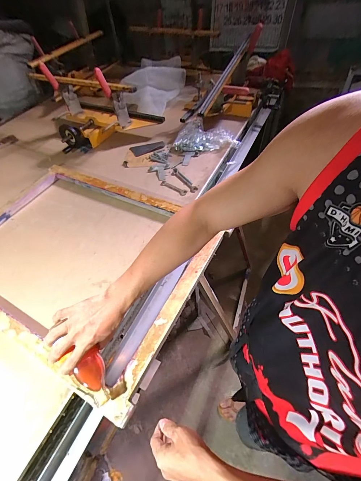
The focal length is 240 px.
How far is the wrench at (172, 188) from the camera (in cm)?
84.9
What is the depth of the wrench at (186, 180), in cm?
87.0
